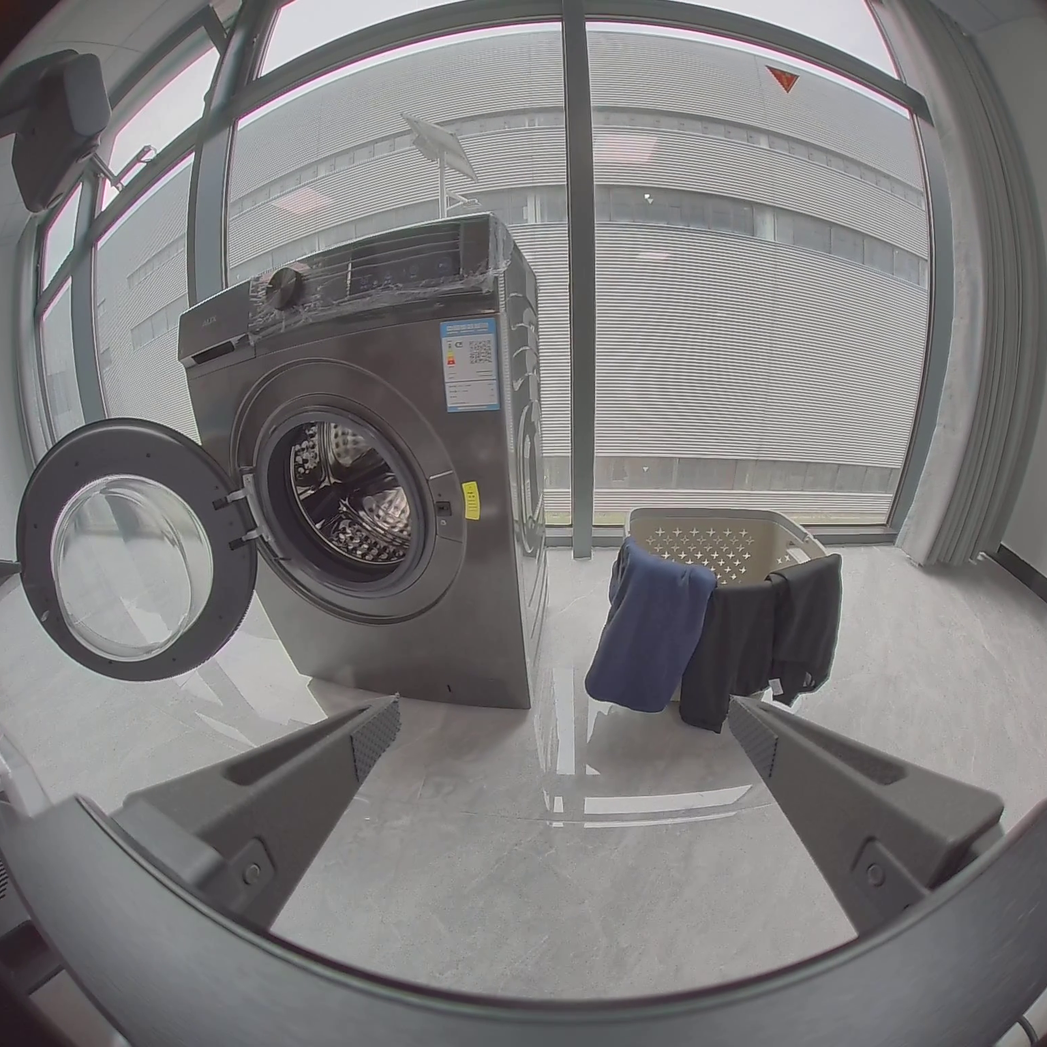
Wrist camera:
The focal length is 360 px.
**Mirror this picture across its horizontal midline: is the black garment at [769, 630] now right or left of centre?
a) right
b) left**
a

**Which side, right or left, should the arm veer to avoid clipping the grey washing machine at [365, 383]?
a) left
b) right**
b

